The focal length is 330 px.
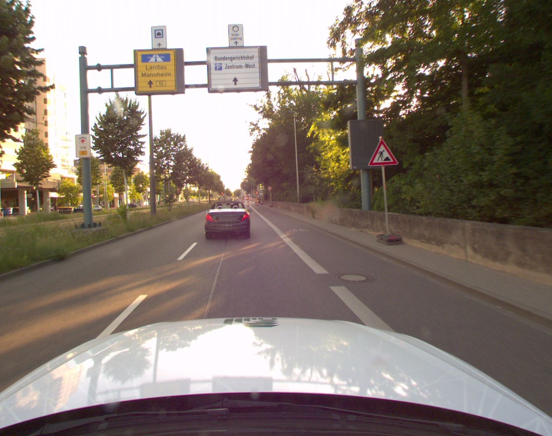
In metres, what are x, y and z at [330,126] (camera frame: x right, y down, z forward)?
(2.68, -4.62, 16.77)

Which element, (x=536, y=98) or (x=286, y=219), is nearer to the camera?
(x=536, y=98)

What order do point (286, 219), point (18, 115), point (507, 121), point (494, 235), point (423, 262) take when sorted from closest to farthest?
point (494, 235), point (423, 262), point (18, 115), point (507, 121), point (286, 219)

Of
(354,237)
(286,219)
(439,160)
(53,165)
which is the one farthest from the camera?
(53,165)

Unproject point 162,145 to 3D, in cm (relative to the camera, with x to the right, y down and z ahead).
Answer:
(-954, -593, 2596)

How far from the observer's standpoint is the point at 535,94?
652cm

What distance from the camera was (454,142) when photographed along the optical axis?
8026mm

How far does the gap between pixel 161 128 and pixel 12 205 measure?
51.6 meters

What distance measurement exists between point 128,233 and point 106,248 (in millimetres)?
3618

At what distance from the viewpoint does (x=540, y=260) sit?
532cm

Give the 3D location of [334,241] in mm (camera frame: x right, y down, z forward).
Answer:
(1838, 724, 11003)

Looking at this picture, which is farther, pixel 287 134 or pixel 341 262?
pixel 287 134

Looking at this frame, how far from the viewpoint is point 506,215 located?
25.1ft

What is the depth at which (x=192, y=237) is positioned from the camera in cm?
1249

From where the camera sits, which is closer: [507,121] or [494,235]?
[494,235]

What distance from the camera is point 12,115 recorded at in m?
6.82

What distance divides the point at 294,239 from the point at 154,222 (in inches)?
389

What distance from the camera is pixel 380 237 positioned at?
1100cm

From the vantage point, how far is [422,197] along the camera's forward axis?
932cm

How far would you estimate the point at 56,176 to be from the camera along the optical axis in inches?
2908

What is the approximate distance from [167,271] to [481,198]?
7088mm

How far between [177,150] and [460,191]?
75.9ft

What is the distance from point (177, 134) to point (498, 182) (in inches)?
930
